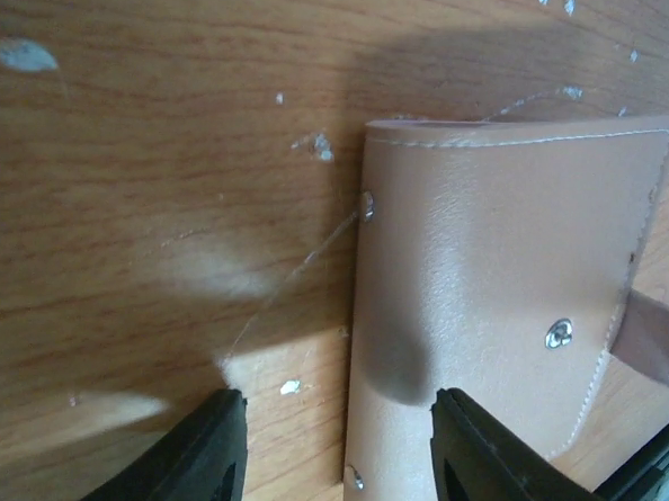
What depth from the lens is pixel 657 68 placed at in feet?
0.52

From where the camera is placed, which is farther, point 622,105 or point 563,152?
point 622,105

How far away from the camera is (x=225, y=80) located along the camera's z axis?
0.239ft

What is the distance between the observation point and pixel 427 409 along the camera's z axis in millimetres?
103

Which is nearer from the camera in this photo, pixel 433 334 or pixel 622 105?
pixel 433 334

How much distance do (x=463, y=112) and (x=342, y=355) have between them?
0.07 m

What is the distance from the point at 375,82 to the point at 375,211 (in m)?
0.03

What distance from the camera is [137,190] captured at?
2.77 inches

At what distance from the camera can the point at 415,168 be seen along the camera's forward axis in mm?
81

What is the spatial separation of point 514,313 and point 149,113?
0.09m

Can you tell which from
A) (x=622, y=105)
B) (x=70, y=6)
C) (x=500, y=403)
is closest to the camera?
(x=70, y=6)

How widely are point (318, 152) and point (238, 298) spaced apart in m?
0.03

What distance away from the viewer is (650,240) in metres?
0.21

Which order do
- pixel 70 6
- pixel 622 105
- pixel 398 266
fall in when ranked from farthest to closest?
pixel 622 105 → pixel 398 266 → pixel 70 6

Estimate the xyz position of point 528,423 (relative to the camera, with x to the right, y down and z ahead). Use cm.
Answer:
(5.8, 5.1, 13.0)

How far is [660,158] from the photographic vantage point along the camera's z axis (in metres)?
0.11

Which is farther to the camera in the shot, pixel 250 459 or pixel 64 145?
pixel 250 459

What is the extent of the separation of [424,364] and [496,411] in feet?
0.12

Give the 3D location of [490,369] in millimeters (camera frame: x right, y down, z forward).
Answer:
(39, 30, 109)

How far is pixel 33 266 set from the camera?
0.07 m

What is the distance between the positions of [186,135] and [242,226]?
0.02m

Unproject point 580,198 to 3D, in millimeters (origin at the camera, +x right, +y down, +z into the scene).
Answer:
(57, -12, 102)

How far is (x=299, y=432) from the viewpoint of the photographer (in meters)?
0.11
